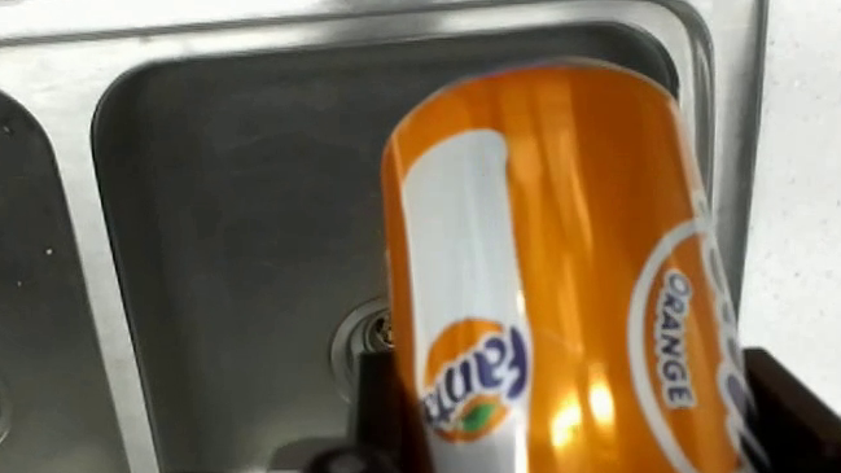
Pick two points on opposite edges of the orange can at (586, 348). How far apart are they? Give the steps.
True size ≈ 5.1 cm
Edge pixels: (406, 390), (732, 315)
Size in pixels = √((732 − 406)² + (390 − 315)²) = 335 px
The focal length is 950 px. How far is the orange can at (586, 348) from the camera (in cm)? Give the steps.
Depth = focal length × true size / size in pixels = 950 × 5.1 / 335 = 14.5 cm
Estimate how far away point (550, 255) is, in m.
0.14
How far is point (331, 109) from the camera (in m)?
0.69
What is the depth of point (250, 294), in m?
0.75
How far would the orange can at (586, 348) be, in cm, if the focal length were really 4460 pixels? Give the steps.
Depth = focal length × true size / size in pixels = 4460 × 5.1 / 335 = 67.9 cm
